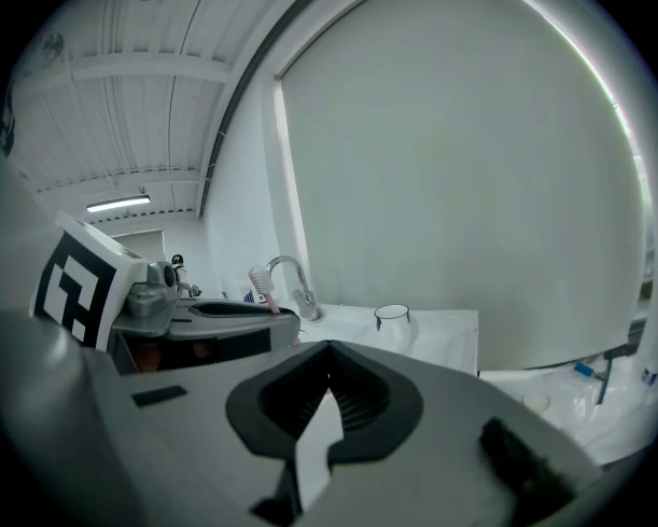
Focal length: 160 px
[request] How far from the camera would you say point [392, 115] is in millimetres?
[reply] 463
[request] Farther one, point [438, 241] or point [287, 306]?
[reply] point [287, 306]
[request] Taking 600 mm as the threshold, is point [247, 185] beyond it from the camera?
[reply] yes
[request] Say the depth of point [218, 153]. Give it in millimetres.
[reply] 1665
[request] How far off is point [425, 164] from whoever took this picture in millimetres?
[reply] 446
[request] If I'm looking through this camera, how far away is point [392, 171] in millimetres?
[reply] 527
